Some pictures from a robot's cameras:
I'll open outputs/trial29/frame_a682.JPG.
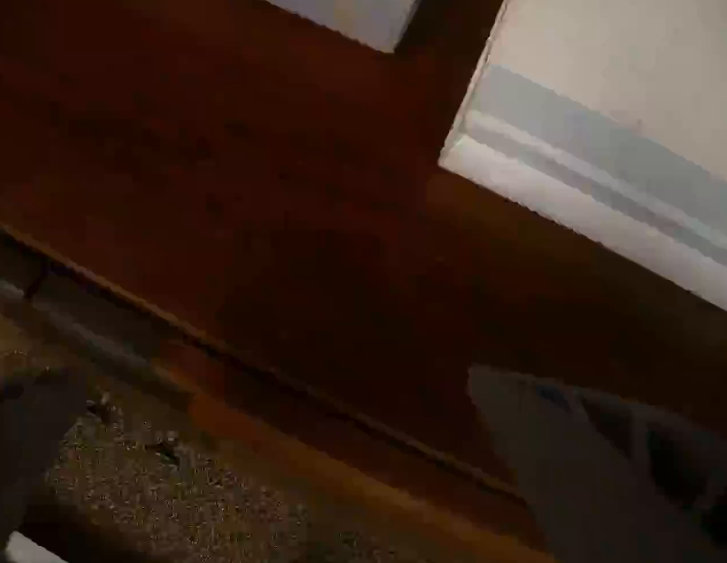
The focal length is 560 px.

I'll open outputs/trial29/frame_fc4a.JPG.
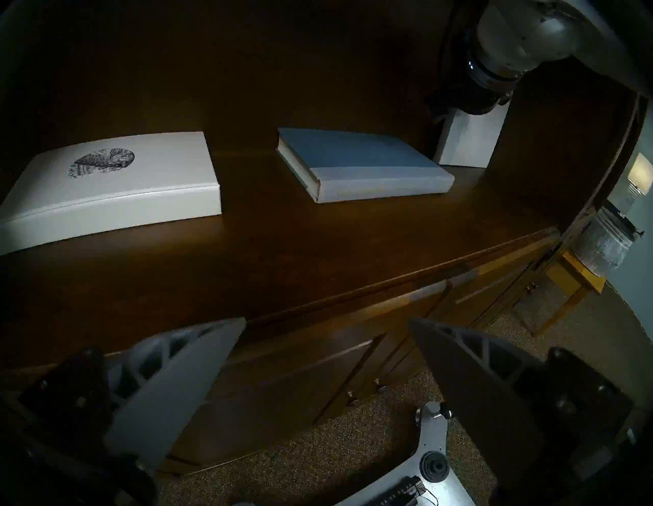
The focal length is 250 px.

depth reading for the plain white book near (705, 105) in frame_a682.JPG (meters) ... 0.211
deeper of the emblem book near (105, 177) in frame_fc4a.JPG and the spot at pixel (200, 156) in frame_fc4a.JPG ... spot at pixel (200, 156) in frame_fc4a.JPG
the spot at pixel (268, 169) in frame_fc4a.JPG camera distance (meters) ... 0.333
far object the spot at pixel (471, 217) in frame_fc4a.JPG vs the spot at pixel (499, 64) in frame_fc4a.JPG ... spot at pixel (471, 217) in frame_fc4a.JPG
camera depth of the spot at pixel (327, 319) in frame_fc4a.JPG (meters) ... 0.189
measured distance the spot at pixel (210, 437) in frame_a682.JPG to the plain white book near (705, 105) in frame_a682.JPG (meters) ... 0.218
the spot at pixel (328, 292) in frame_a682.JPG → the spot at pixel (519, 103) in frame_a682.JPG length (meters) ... 0.091
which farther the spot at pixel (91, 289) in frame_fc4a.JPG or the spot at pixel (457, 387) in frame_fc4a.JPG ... spot at pixel (91, 289) in frame_fc4a.JPG
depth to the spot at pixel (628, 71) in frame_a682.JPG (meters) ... 0.207
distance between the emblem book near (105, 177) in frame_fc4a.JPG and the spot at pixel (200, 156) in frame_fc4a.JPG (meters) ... 0.099
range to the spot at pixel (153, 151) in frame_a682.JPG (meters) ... 0.175
